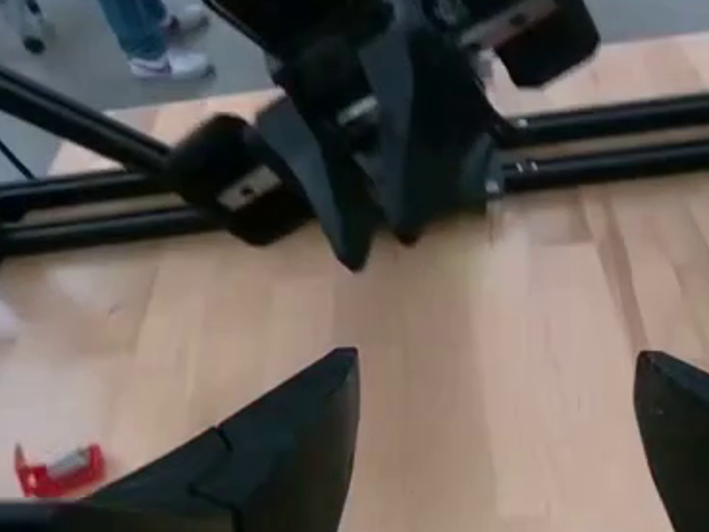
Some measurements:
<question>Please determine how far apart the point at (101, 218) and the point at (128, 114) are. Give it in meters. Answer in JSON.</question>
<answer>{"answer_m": 0.162}</answer>
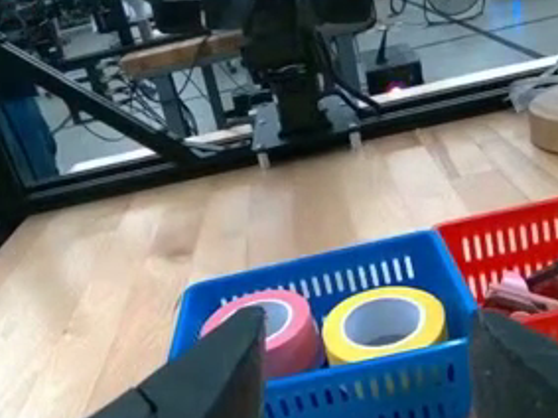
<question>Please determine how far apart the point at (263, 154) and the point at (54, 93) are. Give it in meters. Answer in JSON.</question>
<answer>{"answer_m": 0.238}</answer>
